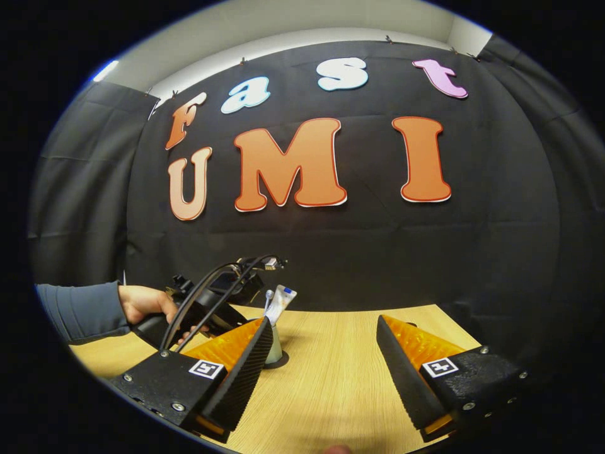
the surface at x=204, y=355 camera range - 81 mm.
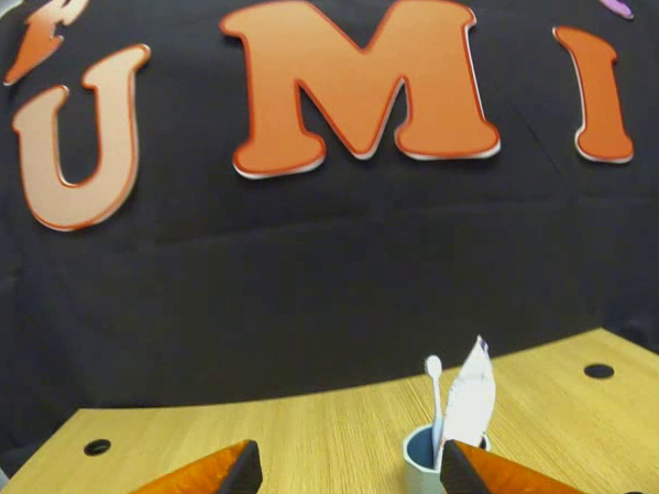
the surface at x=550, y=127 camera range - 474 mm.
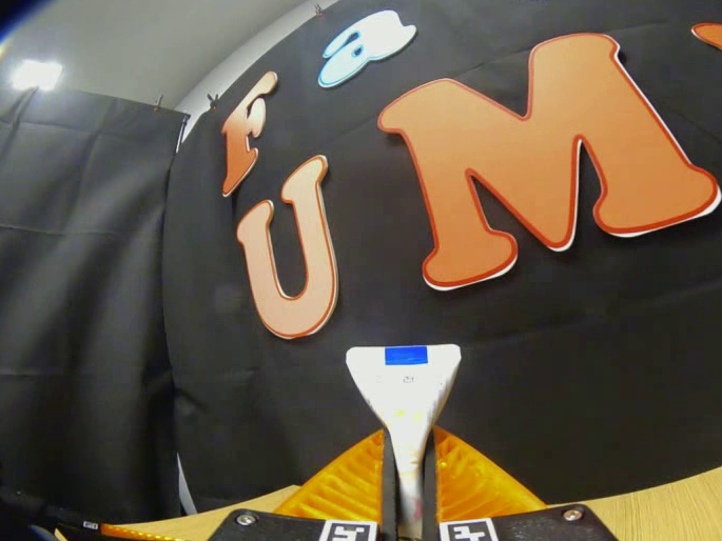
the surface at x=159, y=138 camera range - 937 mm.
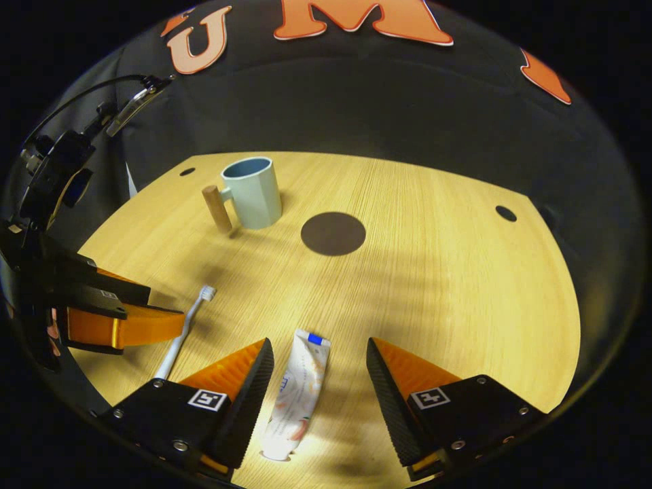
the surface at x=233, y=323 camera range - 209 mm.
